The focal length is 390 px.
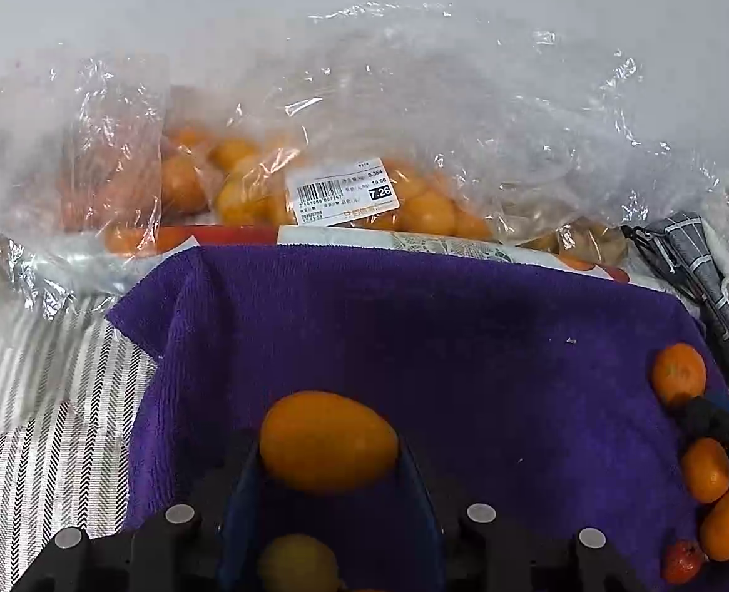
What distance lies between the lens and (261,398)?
0.134m

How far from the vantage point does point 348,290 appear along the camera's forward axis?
0.519ft

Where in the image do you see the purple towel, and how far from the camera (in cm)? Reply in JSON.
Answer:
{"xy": [461, 347], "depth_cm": 17.6}

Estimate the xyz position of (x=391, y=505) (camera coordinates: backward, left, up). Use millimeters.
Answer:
(-120, -11, -73)

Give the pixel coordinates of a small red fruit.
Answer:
[683,562]

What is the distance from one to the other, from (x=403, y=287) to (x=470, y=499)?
10.1cm

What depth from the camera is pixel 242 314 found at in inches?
5.58

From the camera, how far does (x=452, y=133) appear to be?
0.739 feet

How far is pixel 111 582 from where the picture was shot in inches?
1.93

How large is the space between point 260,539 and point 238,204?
16.3cm

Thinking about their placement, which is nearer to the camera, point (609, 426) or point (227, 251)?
point (227, 251)

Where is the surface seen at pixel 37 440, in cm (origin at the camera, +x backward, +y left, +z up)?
(-10.4, 13.0, -5.4)

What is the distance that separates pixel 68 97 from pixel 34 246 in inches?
3.42

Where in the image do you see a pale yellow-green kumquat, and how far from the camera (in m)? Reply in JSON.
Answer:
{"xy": [298, 573], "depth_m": 0.082}

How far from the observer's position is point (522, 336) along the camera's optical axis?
191 mm

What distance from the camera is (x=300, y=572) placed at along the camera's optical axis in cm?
8.3

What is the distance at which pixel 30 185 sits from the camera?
0.131 metres

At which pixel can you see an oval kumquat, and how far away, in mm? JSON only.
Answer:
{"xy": [328, 440], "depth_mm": 97}

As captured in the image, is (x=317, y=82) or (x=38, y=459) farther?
(x=317, y=82)

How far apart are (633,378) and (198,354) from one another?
0.242m
